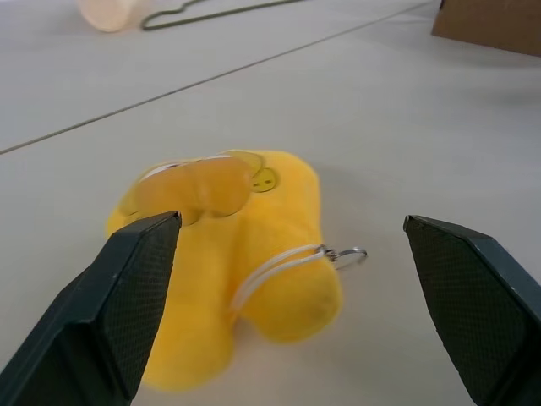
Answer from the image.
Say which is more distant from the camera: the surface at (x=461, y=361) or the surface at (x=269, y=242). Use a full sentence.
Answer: Between the surface at (x=461, y=361) and the surface at (x=269, y=242), the object deeper in the scene is the surface at (x=269, y=242).
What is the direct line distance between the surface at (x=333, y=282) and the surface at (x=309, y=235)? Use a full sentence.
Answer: Measured point to point, the surface at (x=333, y=282) and the surface at (x=309, y=235) are 2.0 cm apart.
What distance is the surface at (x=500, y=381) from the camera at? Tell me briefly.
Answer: The depth of the surface at (x=500, y=381) is 6.3 cm.
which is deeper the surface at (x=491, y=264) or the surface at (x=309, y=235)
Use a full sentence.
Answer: Between the surface at (x=491, y=264) and the surface at (x=309, y=235), the one lying at greater depth is the surface at (x=309, y=235).
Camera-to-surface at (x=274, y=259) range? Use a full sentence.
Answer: The range from the camera to the surface at (x=274, y=259) is 11.8 cm.
